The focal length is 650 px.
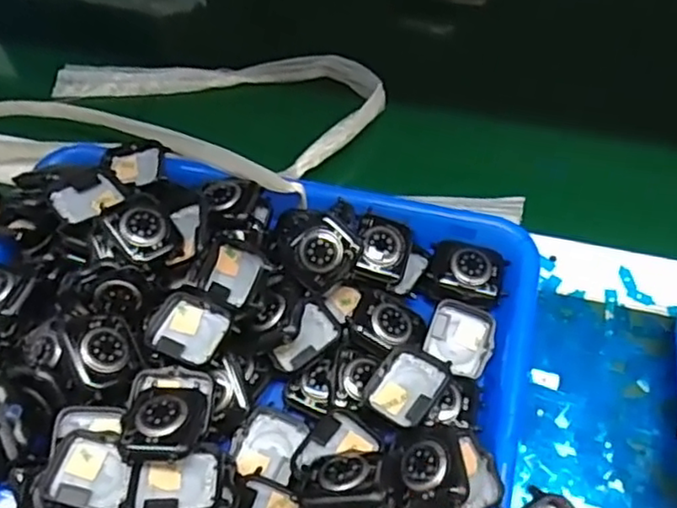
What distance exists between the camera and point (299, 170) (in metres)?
0.44

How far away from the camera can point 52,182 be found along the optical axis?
0.40 metres

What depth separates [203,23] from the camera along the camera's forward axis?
100.4 cm

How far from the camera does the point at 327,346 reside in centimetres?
36.8

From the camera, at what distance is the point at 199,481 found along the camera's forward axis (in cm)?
32.2

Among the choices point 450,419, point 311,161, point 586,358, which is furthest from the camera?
point 311,161

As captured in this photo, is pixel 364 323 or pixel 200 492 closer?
pixel 200 492

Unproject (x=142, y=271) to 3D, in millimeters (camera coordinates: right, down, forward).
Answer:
(-110, 10, 372)

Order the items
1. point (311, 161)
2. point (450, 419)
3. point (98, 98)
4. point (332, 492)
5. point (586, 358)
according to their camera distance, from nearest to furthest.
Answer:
point (332, 492), point (450, 419), point (586, 358), point (311, 161), point (98, 98)

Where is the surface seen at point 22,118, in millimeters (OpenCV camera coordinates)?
(-230, -99, 486)

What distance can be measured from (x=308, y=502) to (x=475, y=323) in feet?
0.47

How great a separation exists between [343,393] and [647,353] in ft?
0.59

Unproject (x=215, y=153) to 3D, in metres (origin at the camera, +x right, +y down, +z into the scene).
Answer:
(-0.081, -0.066, 0.434)

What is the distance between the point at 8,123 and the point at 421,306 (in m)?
0.33

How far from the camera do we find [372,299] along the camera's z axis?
0.38 metres

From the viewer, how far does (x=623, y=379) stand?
1.211ft

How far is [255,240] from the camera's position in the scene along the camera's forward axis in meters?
0.40

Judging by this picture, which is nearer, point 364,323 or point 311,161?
point 364,323

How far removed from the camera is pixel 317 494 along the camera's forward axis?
310 millimetres

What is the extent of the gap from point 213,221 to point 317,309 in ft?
0.27

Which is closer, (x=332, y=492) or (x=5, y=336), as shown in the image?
(x=332, y=492)

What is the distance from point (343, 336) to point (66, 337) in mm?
146

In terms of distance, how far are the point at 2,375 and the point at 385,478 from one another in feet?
0.67
